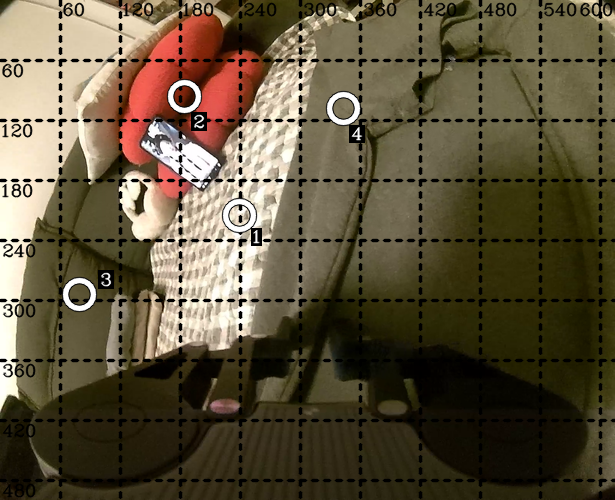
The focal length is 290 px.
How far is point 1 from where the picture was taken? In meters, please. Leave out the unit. 0.299
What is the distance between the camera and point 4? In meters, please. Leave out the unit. 0.203
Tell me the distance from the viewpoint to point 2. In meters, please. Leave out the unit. 0.419
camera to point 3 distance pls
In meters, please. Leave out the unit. 0.559
